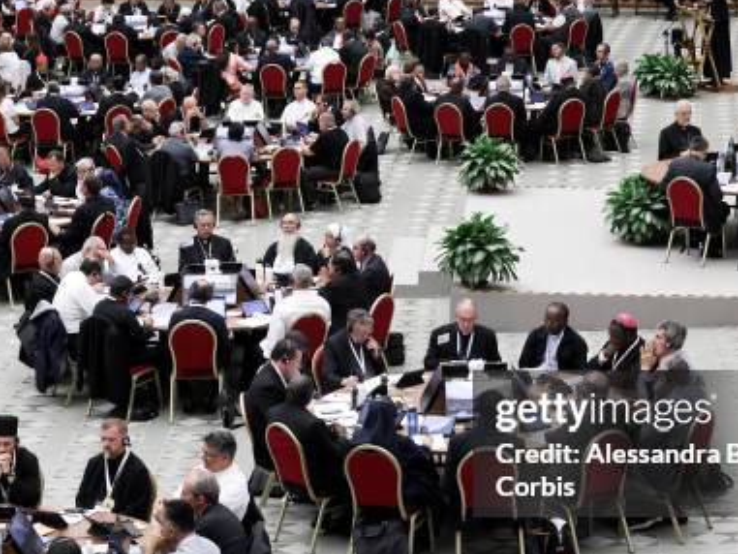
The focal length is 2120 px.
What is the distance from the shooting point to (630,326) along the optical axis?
1456 centimetres

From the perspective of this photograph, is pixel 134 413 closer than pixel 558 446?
No

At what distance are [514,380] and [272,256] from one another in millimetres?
4212

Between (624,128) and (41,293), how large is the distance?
10.6 meters

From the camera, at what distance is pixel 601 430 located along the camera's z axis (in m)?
13.6

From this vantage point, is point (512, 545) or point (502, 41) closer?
point (512, 545)

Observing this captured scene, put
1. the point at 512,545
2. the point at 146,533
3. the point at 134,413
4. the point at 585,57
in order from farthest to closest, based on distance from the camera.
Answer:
the point at 585,57 > the point at 134,413 > the point at 512,545 > the point at 146,533

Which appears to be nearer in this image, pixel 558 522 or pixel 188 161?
pixel 558 522

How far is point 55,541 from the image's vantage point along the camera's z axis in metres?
10.9

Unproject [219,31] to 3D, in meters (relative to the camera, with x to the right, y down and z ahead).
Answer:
(-2.10, -3.45, 29.90)

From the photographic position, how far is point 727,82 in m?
30.1

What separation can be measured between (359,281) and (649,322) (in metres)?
3.15

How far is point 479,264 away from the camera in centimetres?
1860

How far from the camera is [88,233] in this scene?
19.3 metres

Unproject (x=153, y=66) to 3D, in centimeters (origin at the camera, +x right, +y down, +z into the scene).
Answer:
(-279, -272, 2754)

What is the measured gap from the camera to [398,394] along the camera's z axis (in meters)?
14.5

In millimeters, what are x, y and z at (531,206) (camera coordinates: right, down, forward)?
(1710, -743, 22314)

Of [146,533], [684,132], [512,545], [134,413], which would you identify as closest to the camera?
[146,533]

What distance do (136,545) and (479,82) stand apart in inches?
592

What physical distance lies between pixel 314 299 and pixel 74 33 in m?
14.9

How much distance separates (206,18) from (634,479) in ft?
60.9

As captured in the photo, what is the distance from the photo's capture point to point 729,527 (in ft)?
46.2

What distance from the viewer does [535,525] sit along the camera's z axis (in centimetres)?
1352
